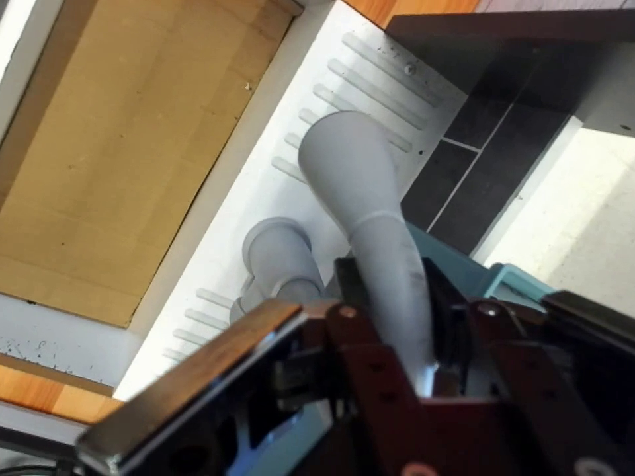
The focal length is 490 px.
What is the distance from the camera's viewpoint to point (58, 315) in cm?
42.6

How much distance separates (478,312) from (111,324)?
1.339 feet

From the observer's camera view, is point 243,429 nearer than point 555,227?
Yes

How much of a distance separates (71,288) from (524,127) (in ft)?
1.263

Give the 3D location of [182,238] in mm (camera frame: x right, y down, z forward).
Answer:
(-114, 0, 407)

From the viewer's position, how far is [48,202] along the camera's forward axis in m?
0.395

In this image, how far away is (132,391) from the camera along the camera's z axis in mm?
378

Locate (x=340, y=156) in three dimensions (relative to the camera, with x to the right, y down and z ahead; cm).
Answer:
(0.9, -3.0, 17.8)

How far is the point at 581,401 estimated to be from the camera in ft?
0.286

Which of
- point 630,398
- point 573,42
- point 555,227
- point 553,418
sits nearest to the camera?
point 553,418

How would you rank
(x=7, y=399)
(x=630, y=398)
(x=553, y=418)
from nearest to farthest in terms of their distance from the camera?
1. (x=553, y=418)
2. (x=630, y=398)
3. (x=7, y=399)

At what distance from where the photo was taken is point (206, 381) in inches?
3.80

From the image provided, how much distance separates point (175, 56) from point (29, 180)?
15.3cm

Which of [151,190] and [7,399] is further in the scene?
[151,190]

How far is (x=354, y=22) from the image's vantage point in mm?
319

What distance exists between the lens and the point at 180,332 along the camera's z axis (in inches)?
14.49

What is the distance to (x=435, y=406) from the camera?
0.094 meters

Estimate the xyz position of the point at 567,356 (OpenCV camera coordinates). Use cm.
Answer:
(5.8, 2.8, 11.4)

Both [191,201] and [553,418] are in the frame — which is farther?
[191,201]

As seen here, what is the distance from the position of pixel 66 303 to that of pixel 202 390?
39.5 centimetres

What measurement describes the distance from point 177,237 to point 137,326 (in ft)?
0.272

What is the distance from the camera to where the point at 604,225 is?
1.162 metres

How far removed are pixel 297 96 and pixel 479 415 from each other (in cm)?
27.0
